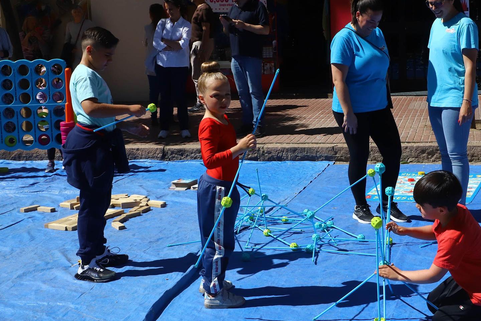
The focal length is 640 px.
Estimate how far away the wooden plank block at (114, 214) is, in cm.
564.1
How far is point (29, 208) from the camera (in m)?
5.926
